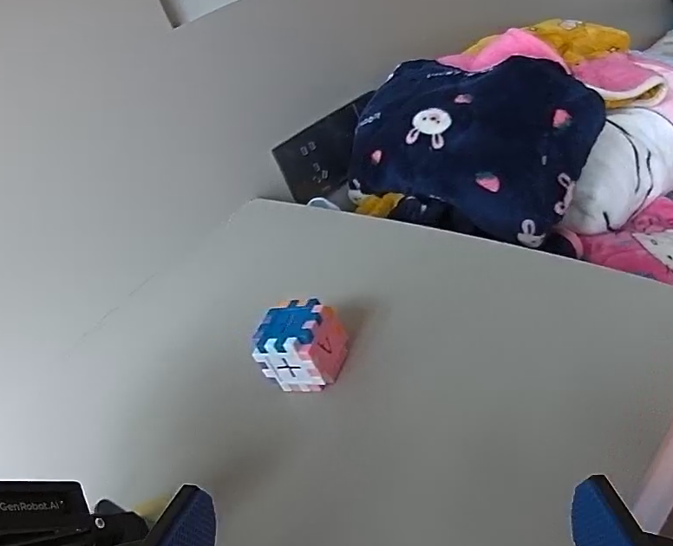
Am I right that the point at (331,509) is closer to the camera than the point at (565,275), or not? True or false? Answer: True
How long would a straight line from the point at (331,509) to the point at (622,350) be? Answer: 167 mm
In the actual world, the point at (81,458) is how far from the point at (44,471)? Answer: 44 mm
What distance is there between the point at (565,275) and the point at (345,55)? Answer: 454 mm
Checking: how far is the point at (44,471) from my camera right now? Answer: 349 mm
does the point at (622,350) sit further than 400 mm away from the lens
True or false? Answer: False
